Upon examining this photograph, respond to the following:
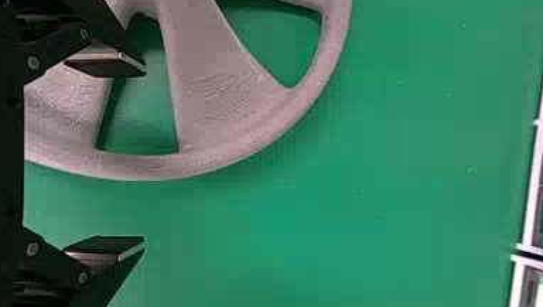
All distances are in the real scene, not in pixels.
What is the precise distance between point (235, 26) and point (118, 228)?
172 mm

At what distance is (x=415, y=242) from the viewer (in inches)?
12.05

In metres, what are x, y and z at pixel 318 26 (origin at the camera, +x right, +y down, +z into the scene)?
(0.041, -0.109, 0.261)

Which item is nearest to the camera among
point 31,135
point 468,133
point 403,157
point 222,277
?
point 31,135

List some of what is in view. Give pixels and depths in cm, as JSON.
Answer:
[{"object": "gray wheel", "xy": [212, 89], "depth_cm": 21.9}]

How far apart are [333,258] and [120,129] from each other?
0.663 feet

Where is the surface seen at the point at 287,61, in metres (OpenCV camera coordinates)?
(0.014, -0.076, 0.253)

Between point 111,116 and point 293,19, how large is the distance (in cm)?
16.0

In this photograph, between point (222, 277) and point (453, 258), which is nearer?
point (222, 277)

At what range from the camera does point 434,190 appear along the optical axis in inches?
12.49

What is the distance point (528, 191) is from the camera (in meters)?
0.37

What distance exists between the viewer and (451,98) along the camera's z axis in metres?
0.33

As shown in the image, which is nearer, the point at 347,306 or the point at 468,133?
the point at 347,306

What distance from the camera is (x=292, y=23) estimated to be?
25.4cm

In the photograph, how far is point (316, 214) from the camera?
0.27 m

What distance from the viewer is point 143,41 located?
0.708 feet

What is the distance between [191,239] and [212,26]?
0.15 metres

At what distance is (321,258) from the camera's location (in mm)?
267
